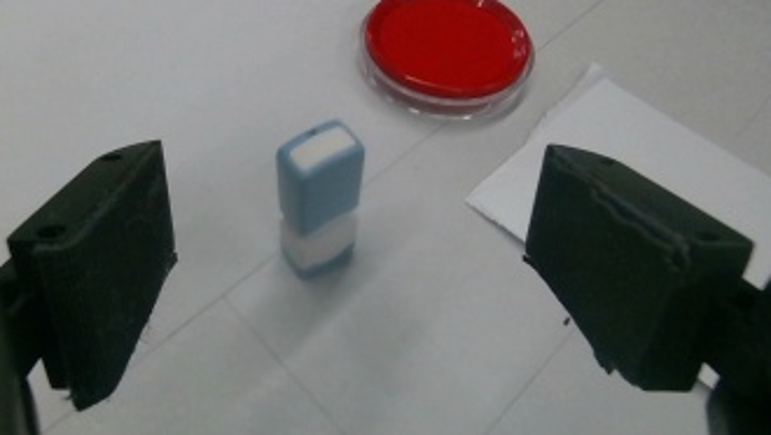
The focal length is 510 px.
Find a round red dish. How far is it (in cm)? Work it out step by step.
Location: (449, 52)
Opposite edges: (365, 49), (531, 49)
Size in the image = 531 - 365 = 166 px
Actual size ~ 7.5 cm
Depth = focal length * actual size / size in the image = 510 * 7.5 / 166 = 23.0 cm
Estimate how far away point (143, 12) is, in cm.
25.5
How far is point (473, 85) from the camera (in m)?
0.215
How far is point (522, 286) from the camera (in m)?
0.182
